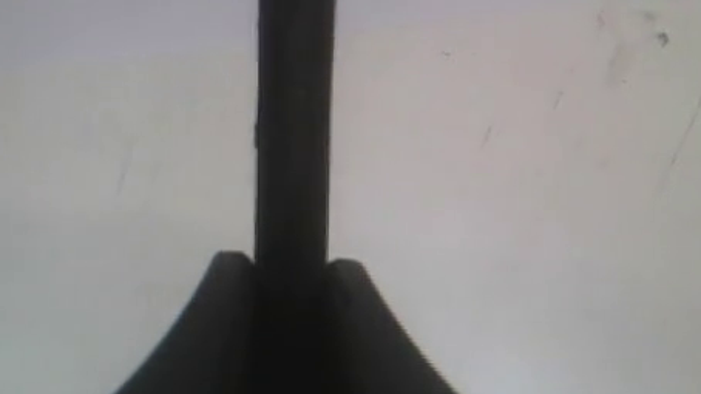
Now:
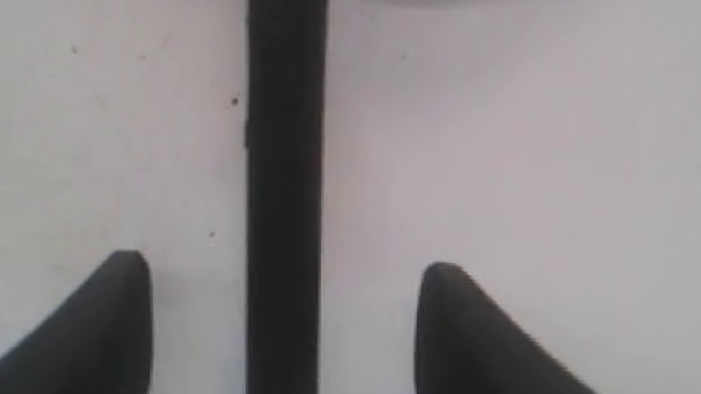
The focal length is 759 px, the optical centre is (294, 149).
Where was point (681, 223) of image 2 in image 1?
out of view
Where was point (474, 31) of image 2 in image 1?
out of view
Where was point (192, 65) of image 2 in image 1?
out of view
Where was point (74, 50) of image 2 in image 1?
out of view
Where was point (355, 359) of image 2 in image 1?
out of view
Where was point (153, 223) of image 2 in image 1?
out of view
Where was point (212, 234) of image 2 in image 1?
out of view
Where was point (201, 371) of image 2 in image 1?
out of view
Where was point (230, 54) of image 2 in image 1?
out of view
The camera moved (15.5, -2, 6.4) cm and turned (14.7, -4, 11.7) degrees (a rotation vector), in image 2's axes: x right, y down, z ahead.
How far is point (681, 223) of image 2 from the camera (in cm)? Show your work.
Same point in image 1: out of view, so can't triangulate
Depth by eye: about 14.1 cm
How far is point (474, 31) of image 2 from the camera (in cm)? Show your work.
Same point in image 1: out of view, so can't triangulate
Depth by eye: about 13.4 cm
